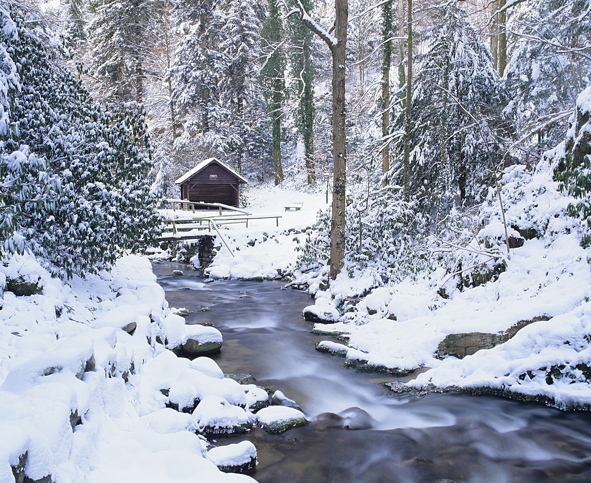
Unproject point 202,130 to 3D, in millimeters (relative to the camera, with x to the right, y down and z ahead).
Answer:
(-7608, -9081, 35312)

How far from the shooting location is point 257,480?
492 cm

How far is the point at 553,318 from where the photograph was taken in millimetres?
6699

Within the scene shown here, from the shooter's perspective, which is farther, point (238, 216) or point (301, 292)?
point (238, 216)

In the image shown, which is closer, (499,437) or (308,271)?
(499,437)

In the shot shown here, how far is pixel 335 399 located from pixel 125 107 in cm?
746

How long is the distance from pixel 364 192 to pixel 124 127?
8.88 m

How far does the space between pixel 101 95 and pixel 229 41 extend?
11.3 metres

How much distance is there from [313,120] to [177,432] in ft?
110

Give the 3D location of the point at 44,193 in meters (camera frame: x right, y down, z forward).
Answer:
(-3.93, -0.75, 6.75)

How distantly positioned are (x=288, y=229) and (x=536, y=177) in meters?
14.2

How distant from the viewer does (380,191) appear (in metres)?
14.5

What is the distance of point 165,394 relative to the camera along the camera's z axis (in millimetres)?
6363

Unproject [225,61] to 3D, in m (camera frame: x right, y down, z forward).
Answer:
(-5.74, -14.72, 35.41)

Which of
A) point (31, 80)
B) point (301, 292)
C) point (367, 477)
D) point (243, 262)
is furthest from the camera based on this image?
point (243, 262)

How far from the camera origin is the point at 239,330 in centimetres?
1116

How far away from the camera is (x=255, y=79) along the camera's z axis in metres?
37.8

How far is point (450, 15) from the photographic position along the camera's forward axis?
13773 millimetres

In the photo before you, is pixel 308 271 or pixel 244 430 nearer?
pixel 244 430

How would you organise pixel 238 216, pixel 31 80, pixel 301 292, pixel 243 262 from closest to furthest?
pixel 31 80, pixel 301 292, pixel 243 262, pixel 238 216

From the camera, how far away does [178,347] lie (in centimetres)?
876

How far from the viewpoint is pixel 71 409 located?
3.98 metres

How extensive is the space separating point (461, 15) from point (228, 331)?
12299 mm
